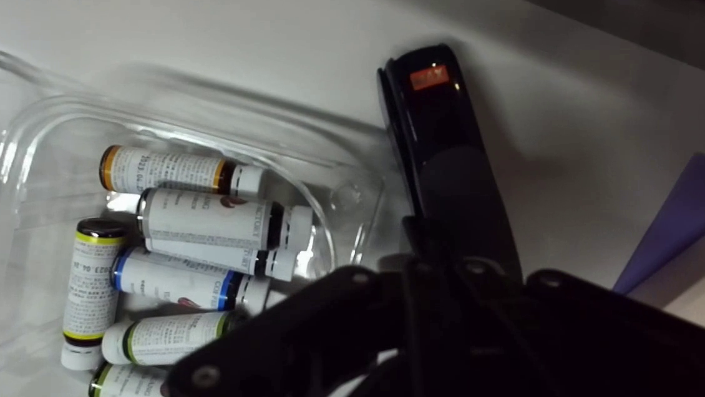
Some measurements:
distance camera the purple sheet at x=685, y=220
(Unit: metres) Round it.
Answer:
0.24 m
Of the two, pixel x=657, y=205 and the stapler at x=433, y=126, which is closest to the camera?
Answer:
the stapler at x=433, y=126
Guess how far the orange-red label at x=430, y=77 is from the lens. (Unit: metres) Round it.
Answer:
0.19 m
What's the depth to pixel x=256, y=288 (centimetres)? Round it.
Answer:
23 cm
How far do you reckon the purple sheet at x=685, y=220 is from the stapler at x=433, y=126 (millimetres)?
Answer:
158 mm
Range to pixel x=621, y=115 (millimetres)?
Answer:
237 mm
